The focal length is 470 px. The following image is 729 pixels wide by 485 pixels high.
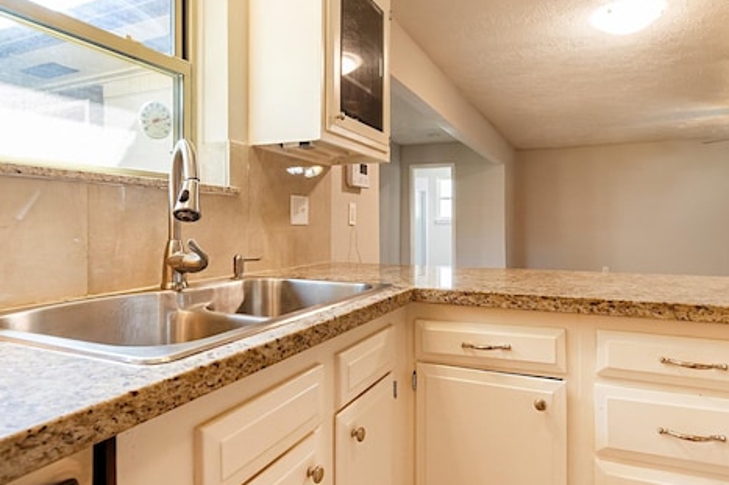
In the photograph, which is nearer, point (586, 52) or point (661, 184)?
point (586, 52)

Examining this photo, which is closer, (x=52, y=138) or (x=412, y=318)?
(x=52, y=138)

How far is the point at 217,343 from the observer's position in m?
0.69

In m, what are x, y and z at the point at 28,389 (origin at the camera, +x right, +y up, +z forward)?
(-0.35, -0.15, 0.51)

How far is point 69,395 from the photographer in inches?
19.2

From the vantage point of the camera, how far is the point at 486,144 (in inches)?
199

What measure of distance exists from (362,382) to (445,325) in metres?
0.35

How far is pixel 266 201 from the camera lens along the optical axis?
1.64m

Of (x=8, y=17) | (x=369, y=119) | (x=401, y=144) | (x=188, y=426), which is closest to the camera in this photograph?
(x=188, y=426)

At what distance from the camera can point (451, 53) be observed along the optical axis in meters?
3.13

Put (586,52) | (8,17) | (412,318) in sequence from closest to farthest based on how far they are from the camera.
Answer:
(8,17), (412,318), (586,52)

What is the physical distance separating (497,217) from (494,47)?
316 centimetres

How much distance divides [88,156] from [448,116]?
2906 mm

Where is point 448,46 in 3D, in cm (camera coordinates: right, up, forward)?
(55, 129, 300)

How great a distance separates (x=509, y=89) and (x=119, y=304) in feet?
12.1

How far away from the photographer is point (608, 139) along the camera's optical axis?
6.20 metres

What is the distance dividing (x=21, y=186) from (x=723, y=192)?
290 inches

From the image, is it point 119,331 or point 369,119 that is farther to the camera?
point 369,119

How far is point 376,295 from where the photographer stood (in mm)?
1172

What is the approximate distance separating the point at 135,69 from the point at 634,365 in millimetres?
1558

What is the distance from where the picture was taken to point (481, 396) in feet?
4.34

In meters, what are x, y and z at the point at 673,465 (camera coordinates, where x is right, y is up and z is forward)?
(0.72, -0.52, 1.15)

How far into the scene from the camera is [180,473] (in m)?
0.61
